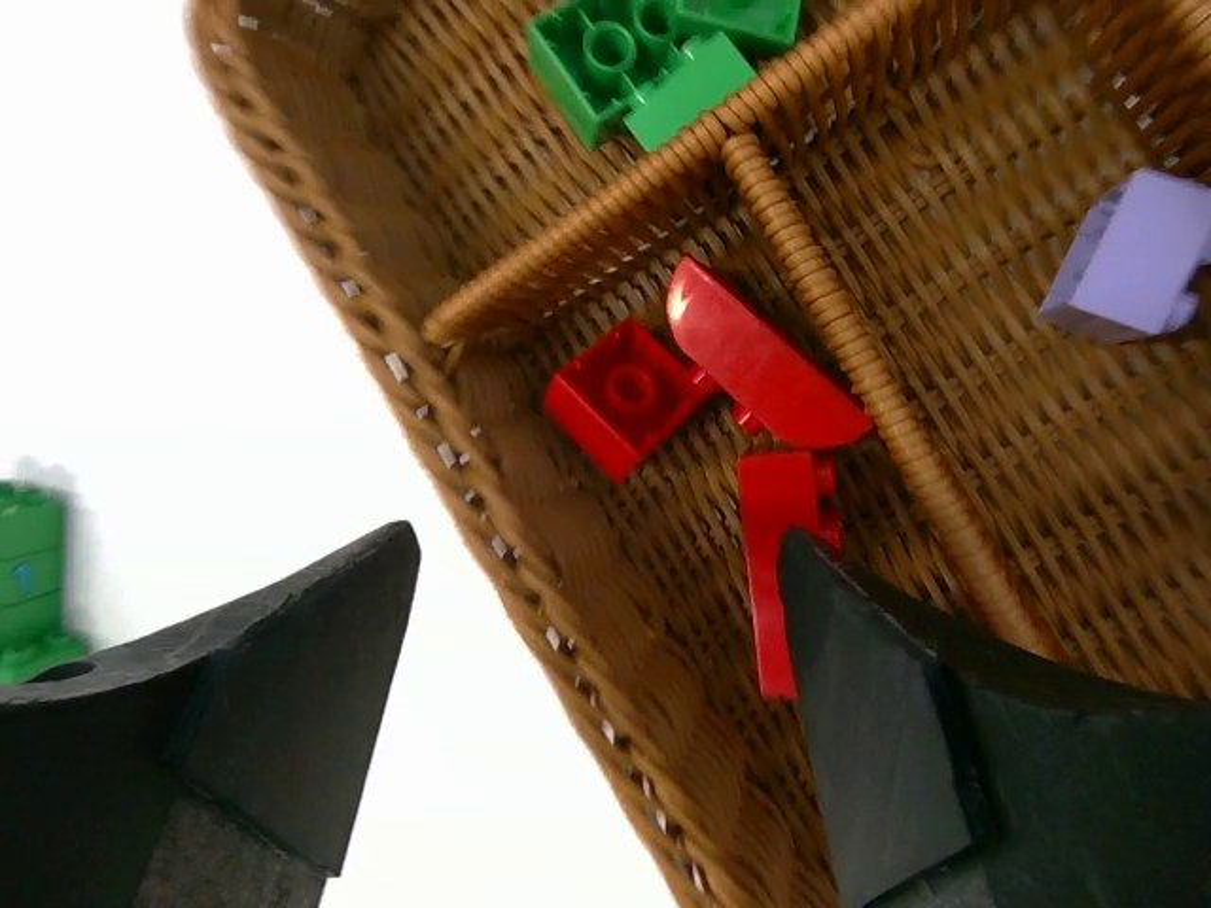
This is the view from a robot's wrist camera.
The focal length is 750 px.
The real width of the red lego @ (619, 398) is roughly 0.04 m.
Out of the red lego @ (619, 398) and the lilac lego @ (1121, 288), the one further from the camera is the red lego.
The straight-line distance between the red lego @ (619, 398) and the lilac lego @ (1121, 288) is 0.12 m.
